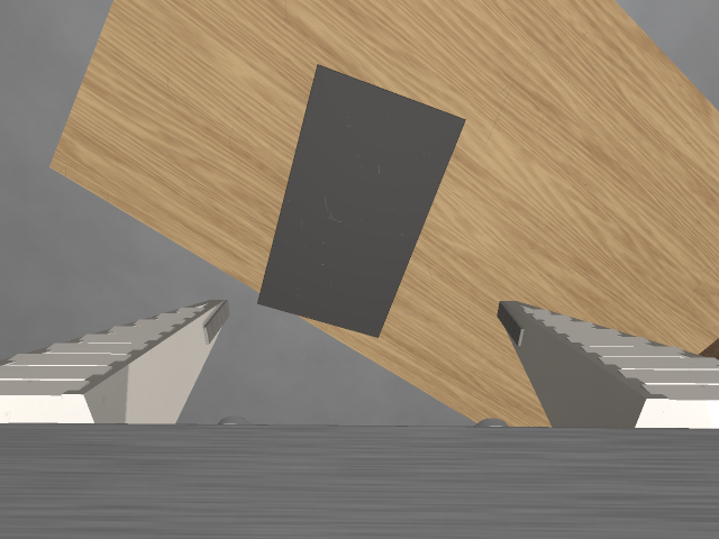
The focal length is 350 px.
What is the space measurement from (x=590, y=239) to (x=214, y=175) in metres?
0.38

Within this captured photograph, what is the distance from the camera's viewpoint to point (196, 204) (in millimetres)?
340

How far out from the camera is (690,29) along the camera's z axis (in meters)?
0.29

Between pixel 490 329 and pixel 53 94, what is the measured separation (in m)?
0.48

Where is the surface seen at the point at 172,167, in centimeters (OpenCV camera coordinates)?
(-17.7, -9.6, 32.8)

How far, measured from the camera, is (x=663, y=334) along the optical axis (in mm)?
396

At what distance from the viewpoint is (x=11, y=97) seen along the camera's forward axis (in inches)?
12.04

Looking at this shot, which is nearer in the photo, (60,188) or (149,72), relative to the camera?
(149,72)

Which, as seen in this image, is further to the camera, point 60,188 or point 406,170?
point 60,188

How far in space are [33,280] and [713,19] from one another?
686mm

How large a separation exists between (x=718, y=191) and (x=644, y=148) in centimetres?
9.4

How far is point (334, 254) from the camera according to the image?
1.059ft

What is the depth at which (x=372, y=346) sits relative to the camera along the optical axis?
0.40m

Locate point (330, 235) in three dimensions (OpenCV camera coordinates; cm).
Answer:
(-2.6, -3.1, 31.6)

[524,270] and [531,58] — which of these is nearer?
[531,58]

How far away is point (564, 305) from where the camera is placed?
1.255ft

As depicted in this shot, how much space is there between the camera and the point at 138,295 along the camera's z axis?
374 millimetres

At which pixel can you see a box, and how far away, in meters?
(355, 201), 0.306 meters
